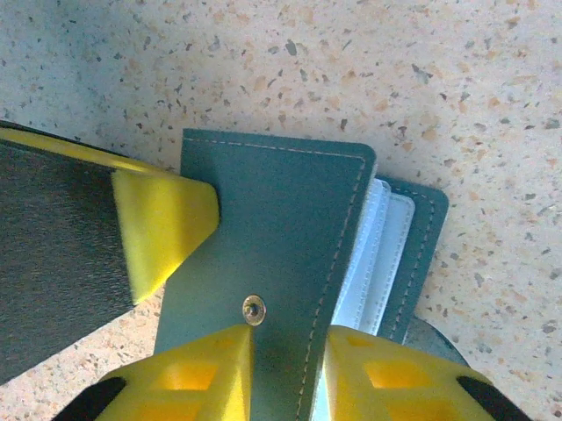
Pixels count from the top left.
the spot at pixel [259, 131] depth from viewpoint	12 cm
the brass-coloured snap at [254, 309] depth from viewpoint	10 cm
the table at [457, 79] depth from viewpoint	10 cm
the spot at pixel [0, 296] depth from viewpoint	7 cm
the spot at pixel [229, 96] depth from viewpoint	12 cm
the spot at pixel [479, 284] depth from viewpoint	10 cm
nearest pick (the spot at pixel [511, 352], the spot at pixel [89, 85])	the spot at pixel [511, 352]
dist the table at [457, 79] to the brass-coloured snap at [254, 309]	9 cm
